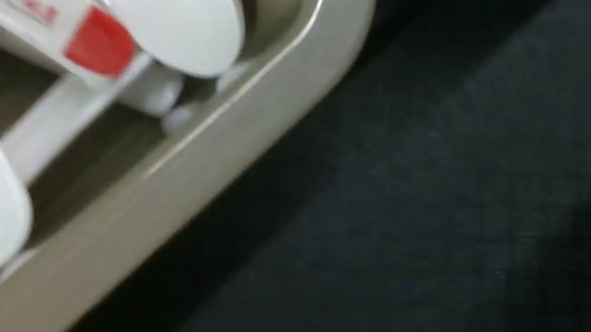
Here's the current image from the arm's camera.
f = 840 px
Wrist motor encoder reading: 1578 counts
**Question:** How far into the scene is the spot at [463, 262], counting from the camera (inches)?
**Answer:** 9.8 inches

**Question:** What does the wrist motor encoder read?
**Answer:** The wrist motor encoder reads 1578 counts.

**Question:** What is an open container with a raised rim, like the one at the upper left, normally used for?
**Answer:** Holding small items

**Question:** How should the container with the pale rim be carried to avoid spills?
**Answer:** Keep it level

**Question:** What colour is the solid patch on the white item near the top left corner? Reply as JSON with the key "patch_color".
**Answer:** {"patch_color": "red"}

